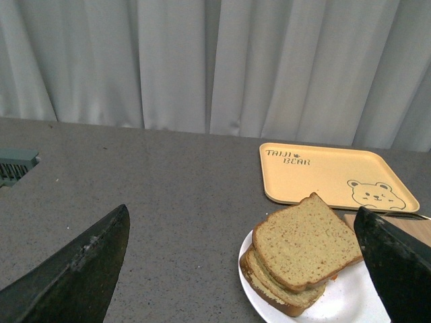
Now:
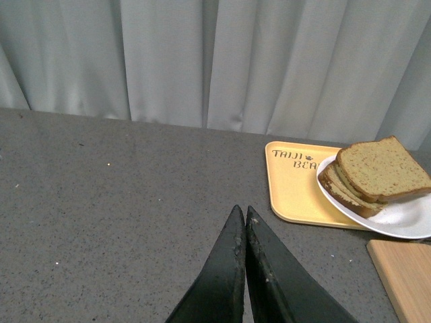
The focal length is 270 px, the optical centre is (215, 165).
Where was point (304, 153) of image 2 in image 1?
[292, 151]
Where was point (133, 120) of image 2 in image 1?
[146, 128]
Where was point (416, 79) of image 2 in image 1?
[382, 88]
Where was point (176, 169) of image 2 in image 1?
[186, 166]
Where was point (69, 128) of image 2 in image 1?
[92, 136]
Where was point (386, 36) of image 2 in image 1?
[354, 54]
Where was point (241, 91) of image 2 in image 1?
[238, 101]
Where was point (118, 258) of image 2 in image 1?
[144, 230]
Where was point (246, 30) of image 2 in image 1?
[241, 52]
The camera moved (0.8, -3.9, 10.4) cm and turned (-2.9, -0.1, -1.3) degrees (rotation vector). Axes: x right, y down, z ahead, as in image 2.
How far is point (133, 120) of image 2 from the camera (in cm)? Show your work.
In image 1: (146, 128)
Lens distortion: small
Without the rotation = (146, 128) rotated by (2.9, 0.1, 1.3) degrees = (147, 112)
Disparity in x = 147 - 133 = 14 px
Pixels from centre = 147 - 215 = -68 px
Depth = (focal length * move right - pixels from centre * move ahead) / disparity = (270 * 0.8 - (-68) * 10.4) / 14 = (216 - (-707.2)) / 14 = 923.2 / 14 = 65.9 cm
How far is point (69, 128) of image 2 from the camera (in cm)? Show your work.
In image 1: (92, 136)
Lens distortion: small
Without the rotation = (92, 136) rotated by (2.9, 0.1, 1.3) degrees = (93, 119)
Disparity in x = 93 - 69 = 24 px
Pixels from centre = 93 - 215 = -122 px
Depth = (focal length * move right - pixels from centre * move ahead) / disparity = (270 * 0.8 - (-122) * 10.4) / 24 = (216 - (-1268.8)) / 24 = 1484.8 / 24 = 61.9 cm
